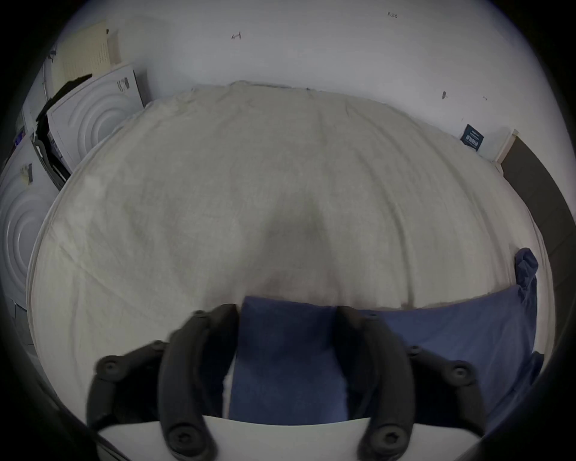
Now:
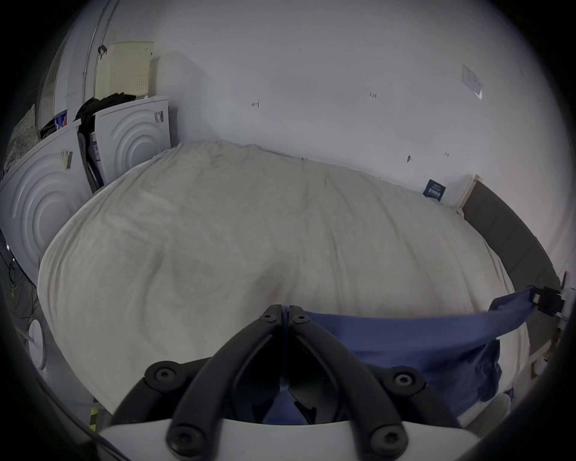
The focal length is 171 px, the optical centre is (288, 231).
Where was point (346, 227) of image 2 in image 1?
[403, 179]
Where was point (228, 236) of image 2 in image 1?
[156, 229]
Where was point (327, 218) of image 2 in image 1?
[366, 161]
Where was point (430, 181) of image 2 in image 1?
[468, 126]
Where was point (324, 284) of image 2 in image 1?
hidden
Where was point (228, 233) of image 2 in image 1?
[156, 220]
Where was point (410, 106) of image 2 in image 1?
out of view
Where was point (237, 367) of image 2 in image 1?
on the gripper
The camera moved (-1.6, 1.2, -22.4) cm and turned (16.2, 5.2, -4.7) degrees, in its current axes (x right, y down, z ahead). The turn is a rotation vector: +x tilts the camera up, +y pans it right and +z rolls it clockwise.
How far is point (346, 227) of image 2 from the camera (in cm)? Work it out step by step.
Same point in image 1: (403, 179)
Lens distortion: too large to triangulate
Depth by eye ~ 43.2 cm
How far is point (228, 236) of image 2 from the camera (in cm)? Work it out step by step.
Same point in image 1: (156, 229)
Lens distortion: too large to triangulate
Depth by eye ~ 34.2 cm
